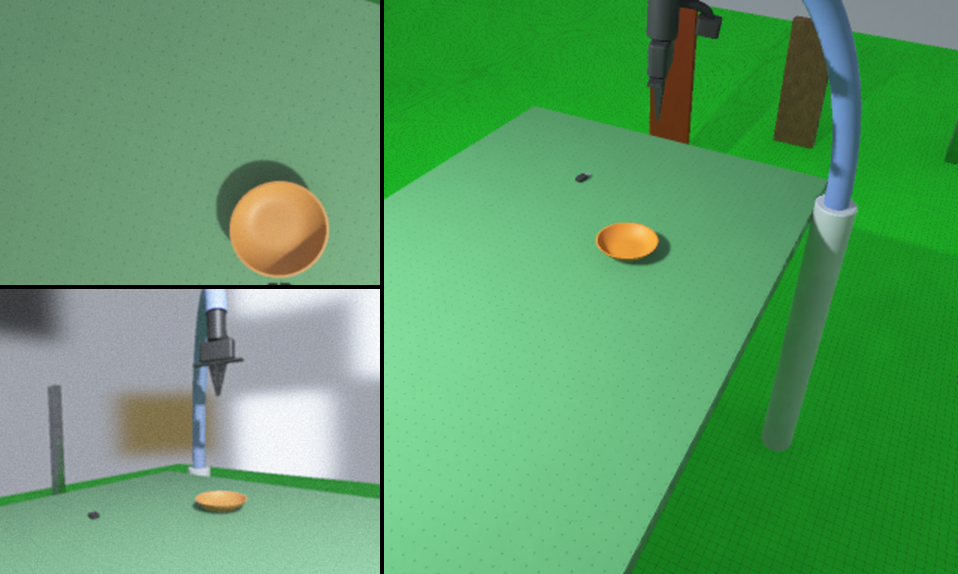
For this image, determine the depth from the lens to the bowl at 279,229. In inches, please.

15.5

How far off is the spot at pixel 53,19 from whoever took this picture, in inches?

17.5

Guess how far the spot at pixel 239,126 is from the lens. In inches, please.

15.9

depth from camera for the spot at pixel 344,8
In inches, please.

14.7

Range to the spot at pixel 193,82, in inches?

16.3

